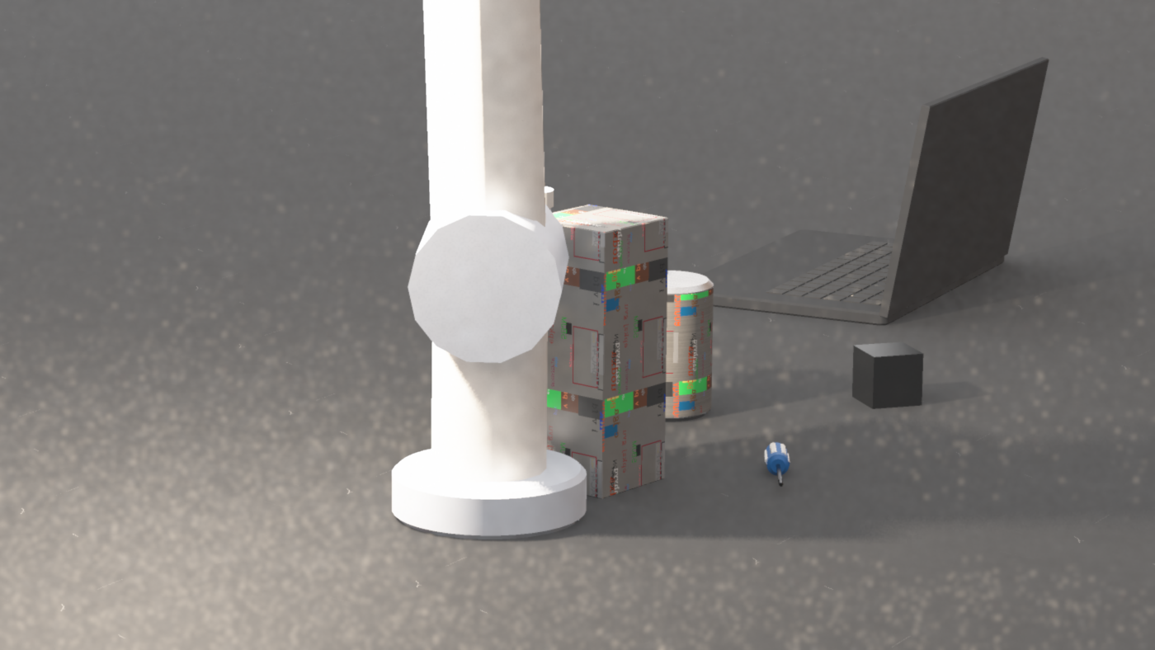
Prompt: Please tell me the depth of the laptop near (933, 222) as seen from the camera.
Response: About 3.30 metres

Prompt: What's the spatial distance between the laptop near (933, 222) and the box near (610, 349)?
Response: About 0.70 metres

Prompt: nearer the camera? the box near (610, 349) or the spot at (944, 166)
Response: The box near (610, 349)

Prompt: Could you estimate how far the cube near (888, 375) is from the camera?
Response: About 2.96 metres

Prompt: Where along the depth axis is the screwdriver near (777, 460), counting from the camera?
Response: About 2.75 metres

Prompt: distance camera the spot at (673, 101)
Response: About 4.45 metres

Prompt: Estimate the distance from the camera to the spot at (561, 512).
Response: About 2.60 metres

